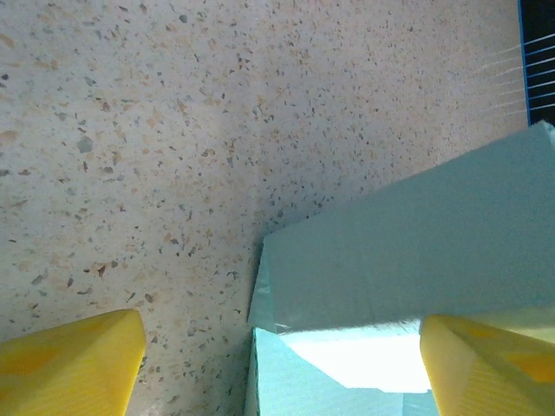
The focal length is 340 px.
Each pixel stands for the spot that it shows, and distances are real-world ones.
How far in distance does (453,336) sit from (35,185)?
11.6 cm

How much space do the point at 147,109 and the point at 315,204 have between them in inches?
3.69

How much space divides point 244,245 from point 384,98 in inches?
5.98

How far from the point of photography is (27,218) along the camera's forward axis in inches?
3.68

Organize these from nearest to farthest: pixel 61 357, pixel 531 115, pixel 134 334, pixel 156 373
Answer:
pixel 61 357 < pixel 134 334 < pixel 156 373 < pixel 531 115

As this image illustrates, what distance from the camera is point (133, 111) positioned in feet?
0.376

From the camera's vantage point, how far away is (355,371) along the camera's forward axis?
141 millimetres

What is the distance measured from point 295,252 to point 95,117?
0.279 ft

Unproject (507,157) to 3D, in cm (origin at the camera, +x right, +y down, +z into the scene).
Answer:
(5.8, -1.3, 8.4)

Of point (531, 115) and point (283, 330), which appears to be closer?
point (283, 330)

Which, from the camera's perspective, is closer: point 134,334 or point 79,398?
point 79,398

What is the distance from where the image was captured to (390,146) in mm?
233

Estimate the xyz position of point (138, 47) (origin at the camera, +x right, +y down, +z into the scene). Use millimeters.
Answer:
(-48, -56, 116)

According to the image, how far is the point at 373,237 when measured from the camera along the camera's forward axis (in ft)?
0.361

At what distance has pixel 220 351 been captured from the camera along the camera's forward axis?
0.135 metres

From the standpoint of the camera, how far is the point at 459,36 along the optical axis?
33.4 centimetres

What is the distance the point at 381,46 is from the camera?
230 millimetres

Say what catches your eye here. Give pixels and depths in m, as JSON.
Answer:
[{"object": "paper box", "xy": [416, 251], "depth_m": 0.098}]
